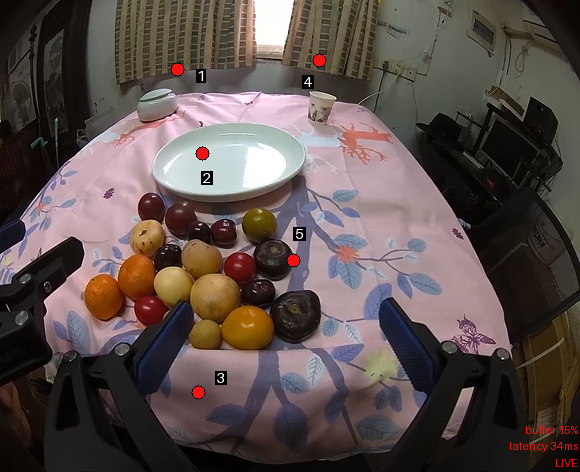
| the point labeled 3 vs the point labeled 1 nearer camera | point labeled 3 |
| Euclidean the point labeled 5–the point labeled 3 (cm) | 16.7 |
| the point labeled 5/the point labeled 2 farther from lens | point labeled 2 |
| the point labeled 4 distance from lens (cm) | 82.8 |
